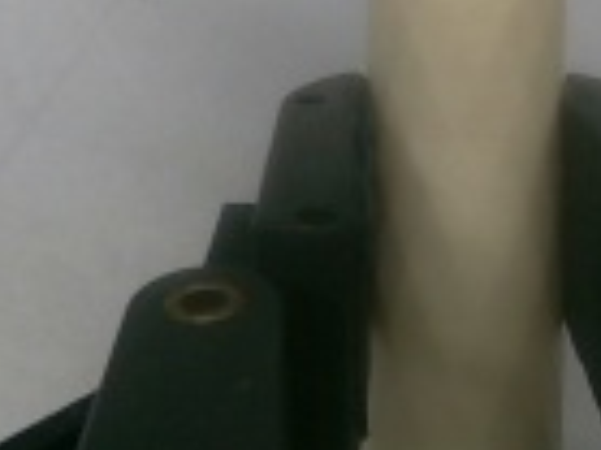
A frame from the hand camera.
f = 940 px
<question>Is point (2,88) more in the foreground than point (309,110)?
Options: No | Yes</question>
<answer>No</answer>
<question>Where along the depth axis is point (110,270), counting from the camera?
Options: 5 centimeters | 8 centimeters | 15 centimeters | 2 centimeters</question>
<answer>15 centimeters</answer>
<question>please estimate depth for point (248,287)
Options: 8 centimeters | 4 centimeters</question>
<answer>8 centimeters</answer>
